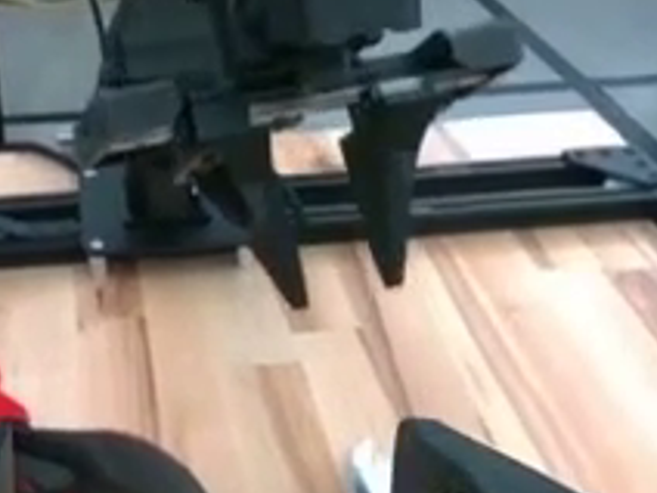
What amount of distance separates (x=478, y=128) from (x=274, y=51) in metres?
0.552

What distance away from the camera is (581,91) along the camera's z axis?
10.549 ft

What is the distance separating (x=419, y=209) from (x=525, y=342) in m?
0.155

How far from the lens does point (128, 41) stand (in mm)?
652

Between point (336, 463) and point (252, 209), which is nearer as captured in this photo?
point (252, 209)

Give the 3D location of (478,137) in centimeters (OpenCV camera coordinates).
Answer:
(12.3, -9.2, 91.5)

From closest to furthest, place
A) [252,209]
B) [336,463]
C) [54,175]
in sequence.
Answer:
[252,209] → [336,463] → [54,175]

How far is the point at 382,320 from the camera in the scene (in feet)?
2.231

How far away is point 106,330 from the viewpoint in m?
0.650

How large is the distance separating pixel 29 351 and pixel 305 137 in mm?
358

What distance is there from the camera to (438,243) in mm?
768

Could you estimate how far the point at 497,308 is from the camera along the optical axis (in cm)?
70.3

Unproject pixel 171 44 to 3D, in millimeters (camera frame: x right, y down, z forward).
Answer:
(-102, -130, 646)

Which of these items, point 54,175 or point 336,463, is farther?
point 54,175

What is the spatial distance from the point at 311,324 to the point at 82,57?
9.077 ft

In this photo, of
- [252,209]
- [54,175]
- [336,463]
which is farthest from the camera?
[54,175]

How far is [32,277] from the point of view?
2.284 ft

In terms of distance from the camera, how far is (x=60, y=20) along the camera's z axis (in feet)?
11.597

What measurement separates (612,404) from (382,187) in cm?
26.7

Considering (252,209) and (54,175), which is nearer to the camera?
(252,209)

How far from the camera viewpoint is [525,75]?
10.821 feet

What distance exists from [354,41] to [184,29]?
266 mm

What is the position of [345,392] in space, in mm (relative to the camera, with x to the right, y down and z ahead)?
(7, 88, 615)
